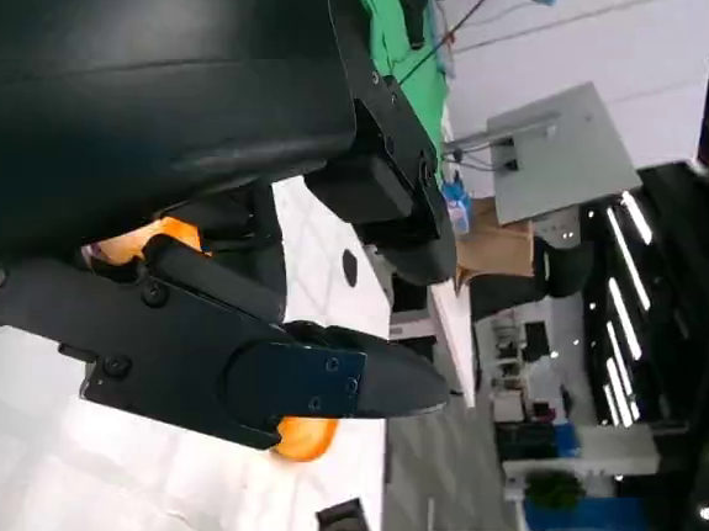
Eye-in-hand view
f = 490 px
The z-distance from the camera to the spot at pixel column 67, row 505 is 24.5 cm.
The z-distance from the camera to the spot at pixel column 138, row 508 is 28.8 cm.
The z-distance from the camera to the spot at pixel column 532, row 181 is 128.7 cm.
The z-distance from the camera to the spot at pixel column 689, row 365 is 405.2 cm.
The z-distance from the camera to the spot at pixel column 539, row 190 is 125.4 cm.
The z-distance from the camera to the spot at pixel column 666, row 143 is 204.4 cm.
